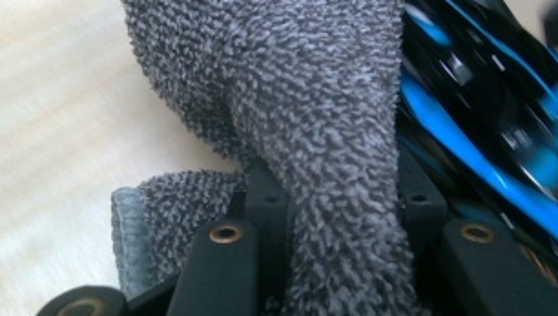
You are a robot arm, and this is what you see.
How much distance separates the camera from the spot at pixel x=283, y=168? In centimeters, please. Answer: Approximately 7.5 centimeters
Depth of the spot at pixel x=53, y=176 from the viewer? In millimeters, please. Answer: Approximately 118 millimeters
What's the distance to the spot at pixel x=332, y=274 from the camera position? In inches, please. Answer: Approximately 2.5 inches
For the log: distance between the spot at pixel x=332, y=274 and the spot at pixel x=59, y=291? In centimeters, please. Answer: Approximately 8.3 centimeters
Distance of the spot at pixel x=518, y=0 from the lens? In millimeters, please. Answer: Approximately 175 millimeters
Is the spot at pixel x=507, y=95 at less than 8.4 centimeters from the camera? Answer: No
